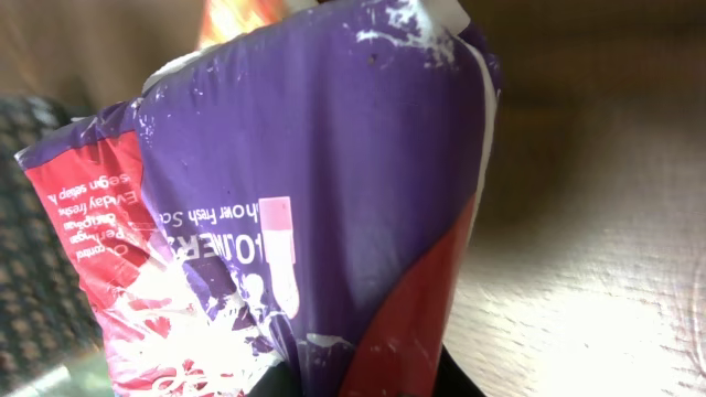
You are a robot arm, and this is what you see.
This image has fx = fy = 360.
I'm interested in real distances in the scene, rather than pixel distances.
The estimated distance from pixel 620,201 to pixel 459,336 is 3.7 inches.
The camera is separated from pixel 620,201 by 4.4 inches.
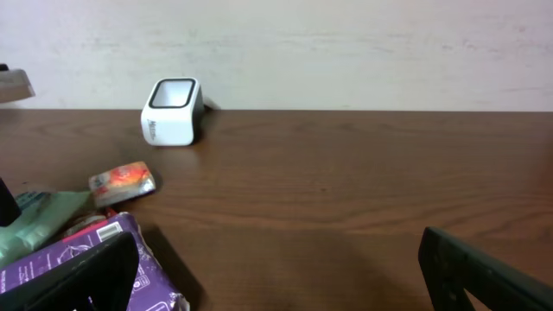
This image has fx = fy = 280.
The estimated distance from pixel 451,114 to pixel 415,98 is 2.9 inches.
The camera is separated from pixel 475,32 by 20.1 inches.
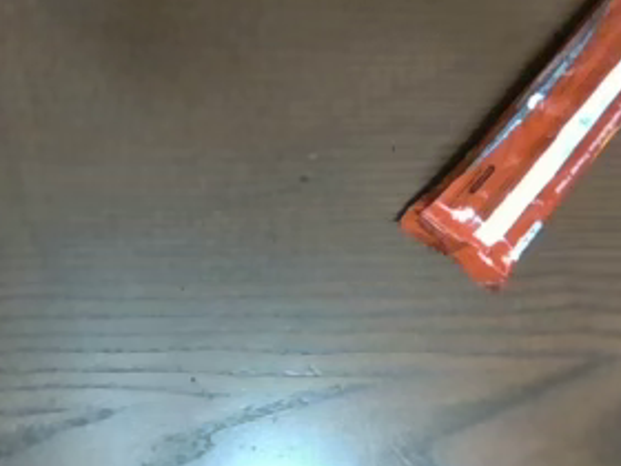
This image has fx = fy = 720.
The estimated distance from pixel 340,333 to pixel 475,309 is 2.4 inches.
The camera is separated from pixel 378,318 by 12.1 inches.
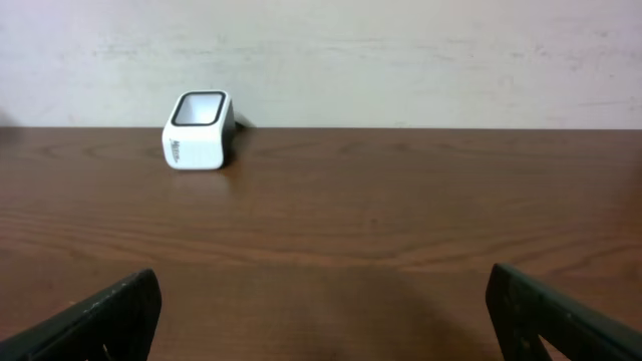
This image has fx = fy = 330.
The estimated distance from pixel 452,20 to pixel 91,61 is 24.6 inches.
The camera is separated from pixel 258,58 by 21.9 inches.
